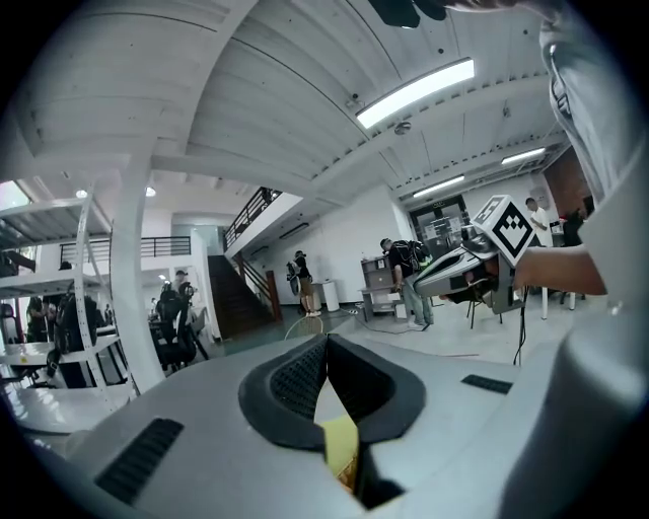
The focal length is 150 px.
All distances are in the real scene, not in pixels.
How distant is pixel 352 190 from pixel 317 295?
2721 mm

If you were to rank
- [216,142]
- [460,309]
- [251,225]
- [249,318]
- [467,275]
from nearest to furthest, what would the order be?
[467,275]
[216,142]
[460,309]
[249,318]
[251,225]

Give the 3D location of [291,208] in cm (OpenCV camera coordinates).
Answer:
(-67.5, -100.5, 296.3)

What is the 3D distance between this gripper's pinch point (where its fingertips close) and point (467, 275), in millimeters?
203

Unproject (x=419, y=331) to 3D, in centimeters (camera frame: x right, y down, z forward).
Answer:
(145.1, 114.2, 201.5)

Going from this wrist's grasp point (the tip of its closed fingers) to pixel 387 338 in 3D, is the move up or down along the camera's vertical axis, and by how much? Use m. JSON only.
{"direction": "down", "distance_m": 1.204}

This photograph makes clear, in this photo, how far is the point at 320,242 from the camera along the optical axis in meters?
4.134

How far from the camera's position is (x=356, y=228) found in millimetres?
3461

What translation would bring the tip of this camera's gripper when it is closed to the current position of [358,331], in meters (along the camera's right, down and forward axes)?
(0.616, 1.333, 2.565)

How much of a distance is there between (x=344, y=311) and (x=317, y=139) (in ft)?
10.530

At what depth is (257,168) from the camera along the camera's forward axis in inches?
70.26

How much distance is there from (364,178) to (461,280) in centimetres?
321.5

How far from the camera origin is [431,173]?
2.879 meters

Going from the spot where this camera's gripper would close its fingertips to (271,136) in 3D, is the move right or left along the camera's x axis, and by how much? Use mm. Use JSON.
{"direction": "left", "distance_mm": 642}

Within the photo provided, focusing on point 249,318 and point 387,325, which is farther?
point 249,318

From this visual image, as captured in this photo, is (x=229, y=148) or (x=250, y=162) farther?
(x=250, y=162)

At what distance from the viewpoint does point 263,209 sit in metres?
4.250

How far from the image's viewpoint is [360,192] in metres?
3.322

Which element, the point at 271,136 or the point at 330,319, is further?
the point at 330,319

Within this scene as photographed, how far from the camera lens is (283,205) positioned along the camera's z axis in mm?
3069

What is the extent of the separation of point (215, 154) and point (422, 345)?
138.19 inches

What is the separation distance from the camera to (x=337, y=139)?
5.696 feet

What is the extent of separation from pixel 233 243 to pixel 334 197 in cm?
418.0

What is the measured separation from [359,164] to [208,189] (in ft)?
22.640

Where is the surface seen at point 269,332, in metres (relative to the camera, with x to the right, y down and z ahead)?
(-1.070, 1.438, 2.673)

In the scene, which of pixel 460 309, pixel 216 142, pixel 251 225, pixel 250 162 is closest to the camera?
pixel 216 142

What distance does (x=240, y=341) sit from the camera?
239.5 centimetres
